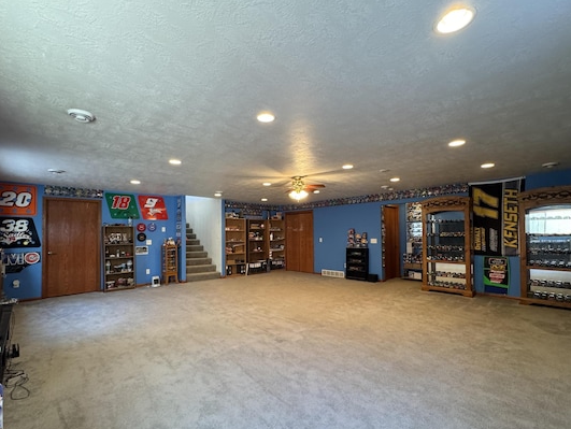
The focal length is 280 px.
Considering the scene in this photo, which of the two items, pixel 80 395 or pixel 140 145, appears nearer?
pixel 80 395

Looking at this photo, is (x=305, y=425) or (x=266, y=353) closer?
(x=305, y=425)

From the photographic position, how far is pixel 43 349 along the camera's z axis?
3.05 metres

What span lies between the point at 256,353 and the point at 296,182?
126 inches

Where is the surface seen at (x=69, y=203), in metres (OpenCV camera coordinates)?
(-5.00, -0.24, 6.16)

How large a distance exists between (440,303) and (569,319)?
169 cm

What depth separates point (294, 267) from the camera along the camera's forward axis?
385 inches

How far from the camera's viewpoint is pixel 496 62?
1874 mm

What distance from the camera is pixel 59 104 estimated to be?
7.36ft

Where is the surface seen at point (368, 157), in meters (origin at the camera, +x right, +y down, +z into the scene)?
(1.17, -0.80, 4.01)

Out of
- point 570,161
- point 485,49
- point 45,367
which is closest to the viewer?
point 485,49

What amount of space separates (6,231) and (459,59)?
7.73m

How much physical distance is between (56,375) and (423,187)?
7555mm

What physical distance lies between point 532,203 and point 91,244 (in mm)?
9298

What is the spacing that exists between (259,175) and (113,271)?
4540 mm

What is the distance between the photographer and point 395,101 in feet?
7.75

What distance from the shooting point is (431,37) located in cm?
159

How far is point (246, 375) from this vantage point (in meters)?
2.52

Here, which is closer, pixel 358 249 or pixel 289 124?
pixel 289 124

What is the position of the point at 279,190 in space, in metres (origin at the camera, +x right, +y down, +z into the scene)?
(-0.18, -0.57, 6.87)

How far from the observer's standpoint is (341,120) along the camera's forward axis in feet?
8.87

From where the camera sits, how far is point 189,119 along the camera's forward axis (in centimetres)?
260

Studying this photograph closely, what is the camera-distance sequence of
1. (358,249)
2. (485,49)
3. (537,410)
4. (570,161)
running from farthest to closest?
(358,249)
(570,161)
(537,410)
(485,49)
